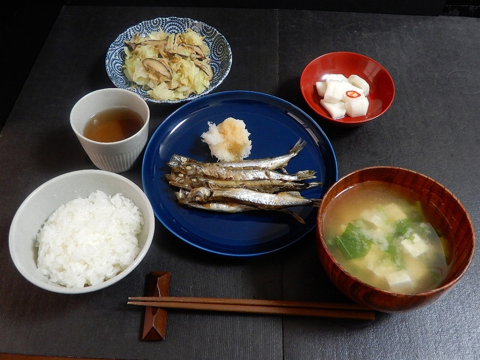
I want to know how far the blue ceramic plate at [265, 143] is from the camera. [centimeters] -> 56.7
What's the camera's distance to the blue and white patterned plate at [169, 27], in centimeters? -> 65.8
Please tell me whether the white rice bowl at [90, 244] or pixel [343, 141] is farther from the camera. -> pixel [343, 141]
